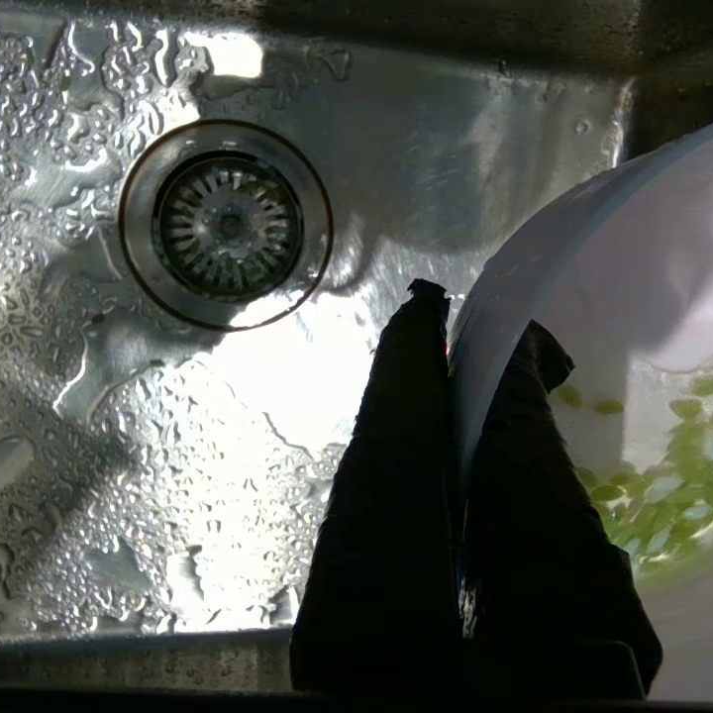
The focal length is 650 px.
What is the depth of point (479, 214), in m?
0.383
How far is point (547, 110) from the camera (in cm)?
37.4
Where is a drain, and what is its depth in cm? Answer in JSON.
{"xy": [223, 201], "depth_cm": 35.2}
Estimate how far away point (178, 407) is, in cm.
37.8
